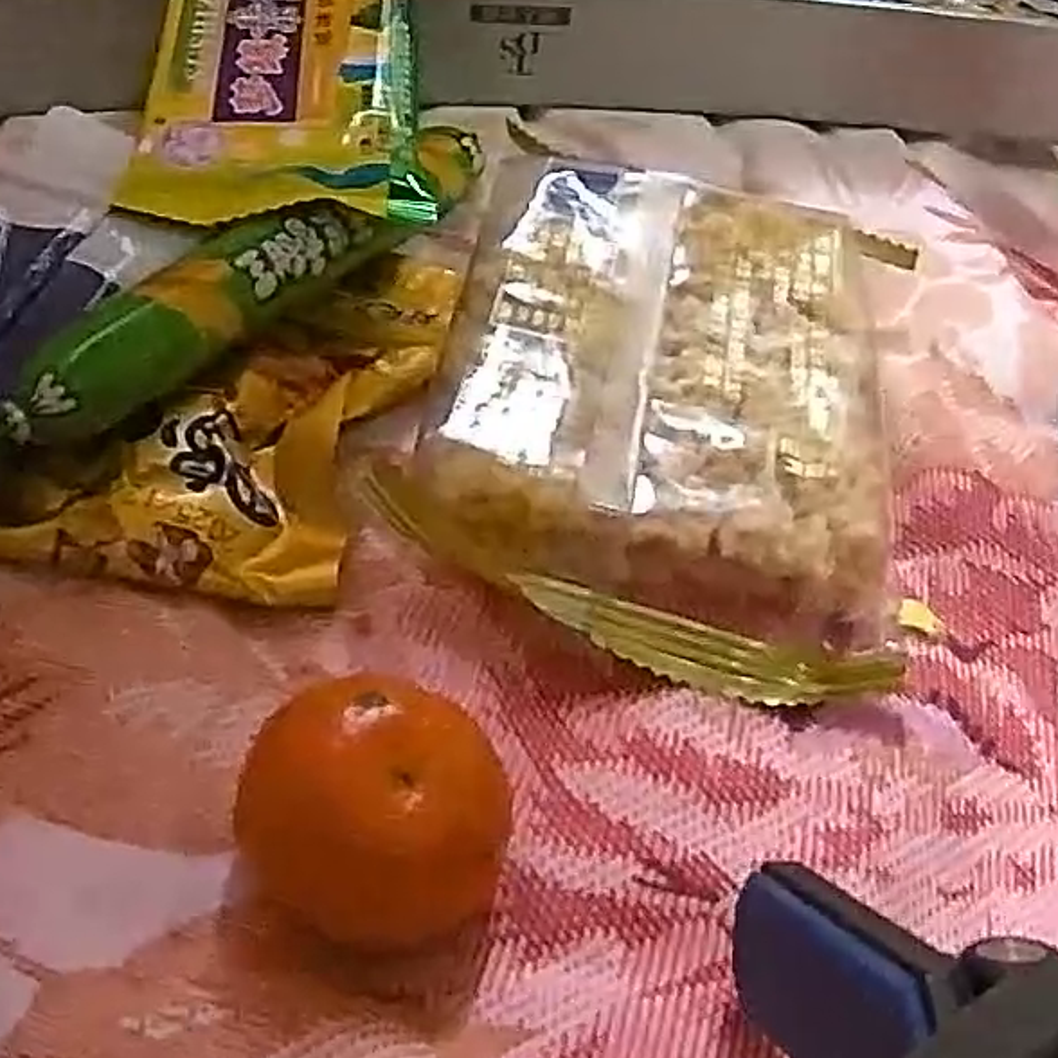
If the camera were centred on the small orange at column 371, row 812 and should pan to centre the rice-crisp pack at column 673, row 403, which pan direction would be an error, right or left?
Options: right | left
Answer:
left
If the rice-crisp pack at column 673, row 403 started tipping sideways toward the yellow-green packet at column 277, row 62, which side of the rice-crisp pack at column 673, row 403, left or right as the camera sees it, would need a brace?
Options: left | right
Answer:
left
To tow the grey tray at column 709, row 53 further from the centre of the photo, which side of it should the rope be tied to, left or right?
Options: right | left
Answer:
right
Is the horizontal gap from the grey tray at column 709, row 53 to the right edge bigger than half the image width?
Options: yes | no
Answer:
no
